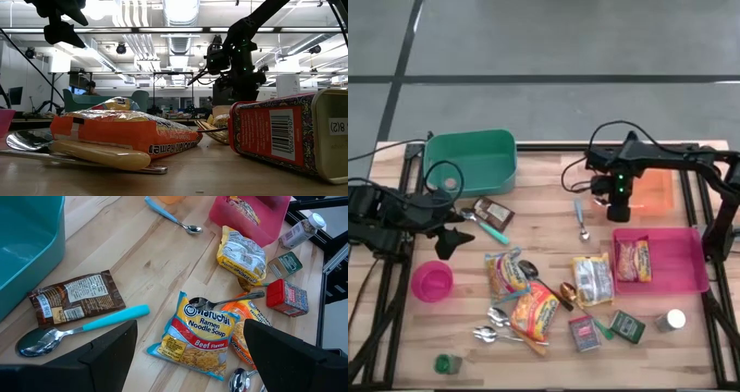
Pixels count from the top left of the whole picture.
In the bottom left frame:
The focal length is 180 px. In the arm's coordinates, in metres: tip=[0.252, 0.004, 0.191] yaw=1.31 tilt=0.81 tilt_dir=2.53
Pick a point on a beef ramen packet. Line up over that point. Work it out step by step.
Beef ramen packet: at (198, 331)
Going straight down, the gripper lands at: (138, 353)
Error right in the image ≈ 0.081 m
Error up in the image ≈ 0.031 m
Image right, in the arm's axes = (cos(yaw), sin(yaw)) = (cos(1.31), sin(1.31)) = (0.258, 0.966)
Image up, in the arm's axes = (-sin(yaw), cos(yaw)) = (-0.966, 0.258)
Move = error right × image right + error up × image up = 0.081 × (0.258, 0.966) + 0.031 × (-0.966, 0.258) = (-0.009, 0.086) m
New position = tip + move = (0.252, 0.004) + (-0.009, 0.086) = (0.243, 0.090) m
Distance to move = √((-0.009)² + 0.086²) = 0.086 m
Already lined up (within 0.02 m)? 0.086 ≥ 0.02, so no
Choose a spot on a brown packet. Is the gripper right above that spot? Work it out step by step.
Brown packet: at (73, 298)
Going straight down, the gripper lands at: (138, 353)
Error right in the image ≈ -0.109 m
Error up in the image ≈ 0.075 m
Image right, in the arm's axes = (cos(yaw), sin(yaw)) = (cos(1.31), sin(1.31)) = (0.258, 0.966)
Image up, in the arm's axes = (-sin(yaw), cos(yaw)) = (-0.966, 0.258)
Move = error right × image right + error up × image up = -0.109 × (0.258, 0.966) + 0.075 × (-0.966, 0.258) = (-0.101, -0.086) m
New position = tip + move = (0.252, 0.004) + (-0.101, -0.086) = (0.151, -0.082) m
Distance to move = √((-0.101)² + (-0.086)²) = 0.133 m
Lined up (within 0.02 m)? 0.133 ≥ 0.02, so no
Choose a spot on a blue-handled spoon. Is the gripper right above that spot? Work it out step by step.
Blue-handled spoon: at (81, 329)
Going straight down, the gripper lands at: (138, 353)
Error right in the image ≈ -0.090 m
Error up in the image ≈ 0.030 m
Image right, in the arm's axes = (cos(yaw), sin(yaw)) = (cos(1.31), sin(1.31)) = (0.258, 0.966)
Image up, in the arm's axes = (-sin(yaw), cos(yaw)) = (-0.966, 0.258)
Move = error right × image right + error up × image up = -0.090 × (0.258, 0.966) + 0.030 × (-0.966, 0.258) = (-0.052, -0.079) m
New position = tip + move = (0.252, 0.004) + (-0.052, -0.079) = (0.200, -0.075) m
Distance to move = √((-0.052)² + (-0.079)²) = 0.095 m
Lined up (within 0.02 m)? 0.095 ≥ 0.02, so no
